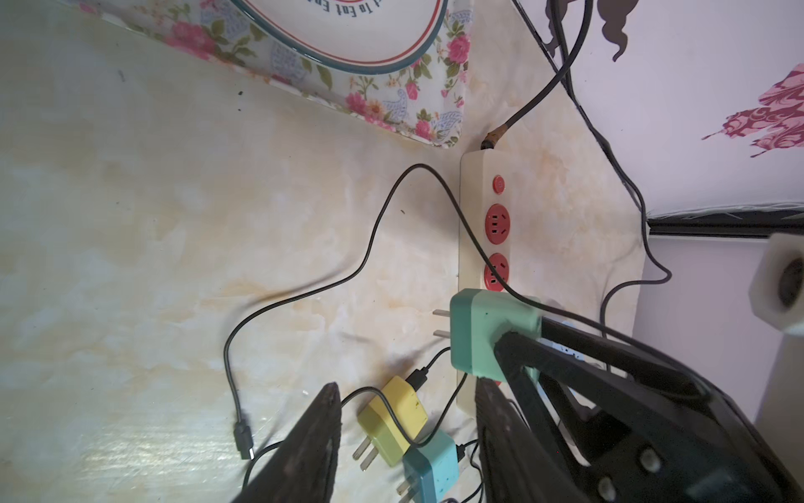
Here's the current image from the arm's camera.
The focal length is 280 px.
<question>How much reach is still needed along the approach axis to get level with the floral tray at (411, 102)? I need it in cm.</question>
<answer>20.1 cm</answer>
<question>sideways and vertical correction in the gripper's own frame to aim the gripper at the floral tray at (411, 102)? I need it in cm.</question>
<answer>right by 0.6 cm, up by 8.0 cm</answer>
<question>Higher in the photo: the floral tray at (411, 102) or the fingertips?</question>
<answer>the floral tray at (411, 102)</answer>
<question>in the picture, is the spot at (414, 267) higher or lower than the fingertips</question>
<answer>higher</answer>
